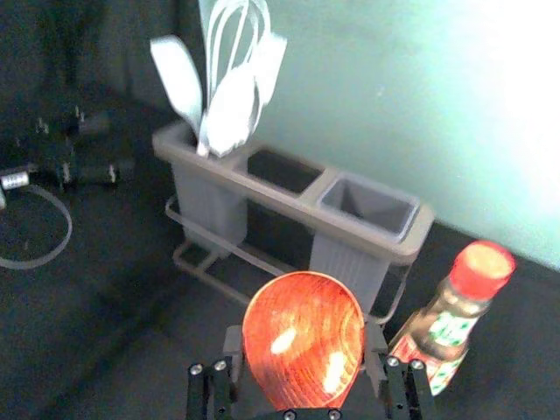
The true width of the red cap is 40 mm.
